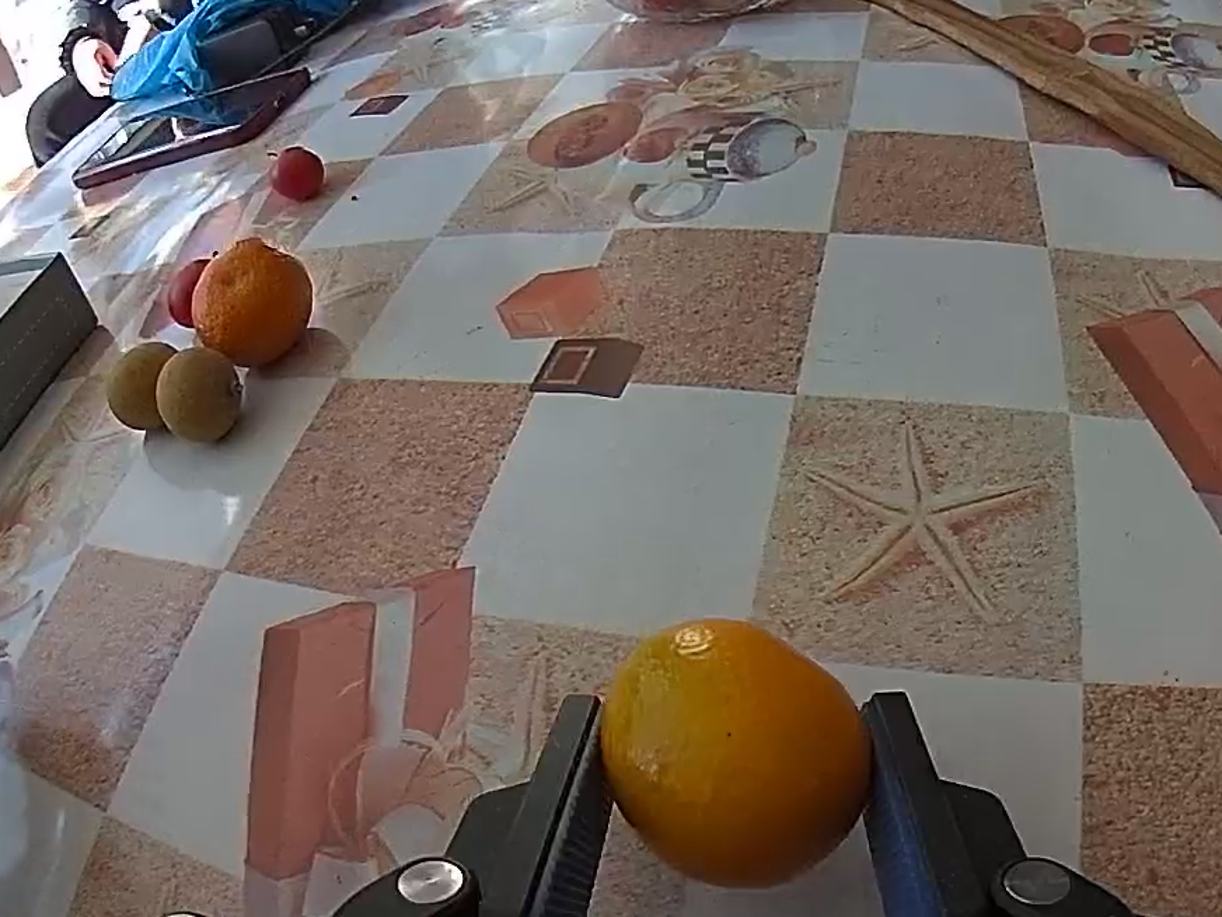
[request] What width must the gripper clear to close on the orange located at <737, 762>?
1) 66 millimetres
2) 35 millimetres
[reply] 2)
